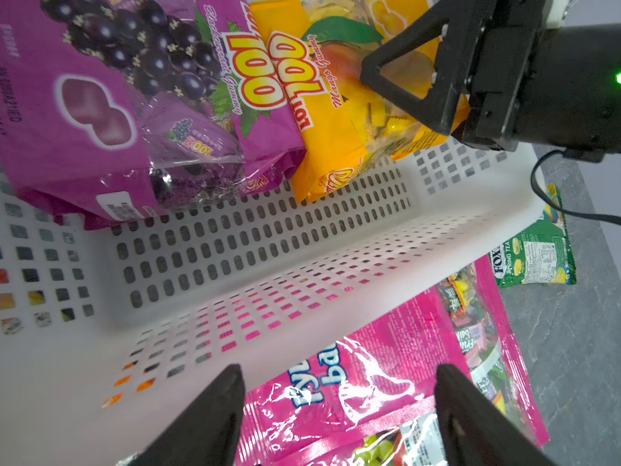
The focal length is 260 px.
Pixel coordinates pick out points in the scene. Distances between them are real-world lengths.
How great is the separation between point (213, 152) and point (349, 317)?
0.115 metres

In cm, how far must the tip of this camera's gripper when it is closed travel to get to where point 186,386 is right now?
5.3

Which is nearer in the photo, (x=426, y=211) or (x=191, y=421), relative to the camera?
(x=191, y=421)

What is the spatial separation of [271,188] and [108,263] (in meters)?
0.119

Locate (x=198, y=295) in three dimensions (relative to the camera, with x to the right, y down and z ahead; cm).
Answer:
(-7.8, 4.1, 19.5)

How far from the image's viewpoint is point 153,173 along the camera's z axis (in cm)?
14.6

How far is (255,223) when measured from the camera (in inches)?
8.58

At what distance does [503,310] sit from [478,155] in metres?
0.151

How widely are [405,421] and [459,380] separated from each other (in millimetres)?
139

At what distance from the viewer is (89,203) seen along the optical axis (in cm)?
13.9

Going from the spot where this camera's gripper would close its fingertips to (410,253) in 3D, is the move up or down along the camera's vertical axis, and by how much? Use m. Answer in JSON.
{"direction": "up", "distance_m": 0.037}

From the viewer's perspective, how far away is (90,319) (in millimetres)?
160

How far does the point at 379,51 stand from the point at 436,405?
6.87 inches

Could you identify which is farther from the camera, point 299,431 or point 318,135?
point 299,431

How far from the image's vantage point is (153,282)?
0.624 feet

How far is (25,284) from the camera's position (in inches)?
5.23

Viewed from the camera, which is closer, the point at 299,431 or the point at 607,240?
the point at 299,431

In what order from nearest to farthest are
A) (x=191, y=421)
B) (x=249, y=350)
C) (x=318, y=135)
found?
(x=191, y=421) → (x=249, y=350) → (x=318, y=135)

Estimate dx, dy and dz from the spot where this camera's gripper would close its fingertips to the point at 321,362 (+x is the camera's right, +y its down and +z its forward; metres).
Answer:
(-0.001, 0.039, 0.096)

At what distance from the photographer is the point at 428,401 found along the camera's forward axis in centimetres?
18.7

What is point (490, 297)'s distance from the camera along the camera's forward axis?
0.811ft

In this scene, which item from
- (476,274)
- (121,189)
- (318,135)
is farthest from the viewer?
(476,274)

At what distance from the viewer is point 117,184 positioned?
0.460ft

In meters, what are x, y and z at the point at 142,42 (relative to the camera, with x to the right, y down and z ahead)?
(-0.094, -0.100, 0.155)

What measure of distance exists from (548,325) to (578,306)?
0.082 meters

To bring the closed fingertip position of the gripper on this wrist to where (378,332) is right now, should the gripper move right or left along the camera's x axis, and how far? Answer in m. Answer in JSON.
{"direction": "right", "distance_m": 0.043}

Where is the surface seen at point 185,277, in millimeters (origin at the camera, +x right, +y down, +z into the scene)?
(-88, 29, 196)
